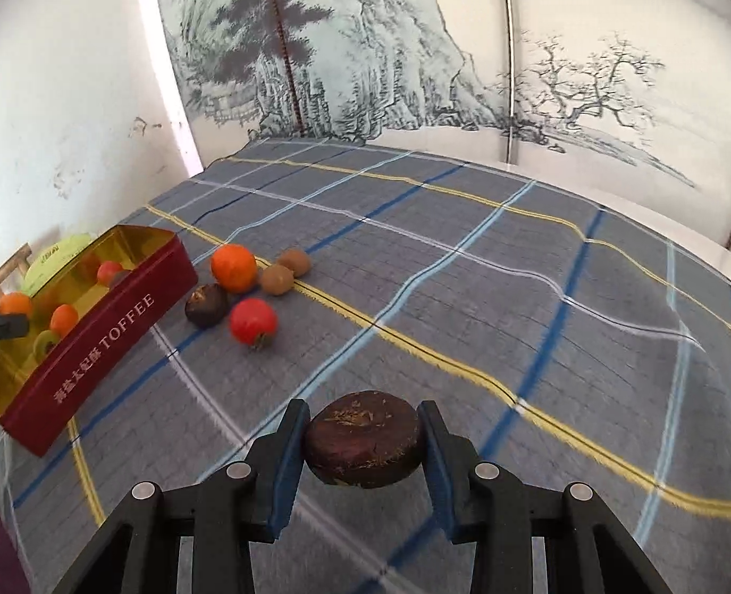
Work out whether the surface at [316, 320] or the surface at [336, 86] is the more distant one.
surface at [336, 86]
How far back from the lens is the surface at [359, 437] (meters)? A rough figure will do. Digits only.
0.09
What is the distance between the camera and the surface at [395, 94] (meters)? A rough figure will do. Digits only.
0.58
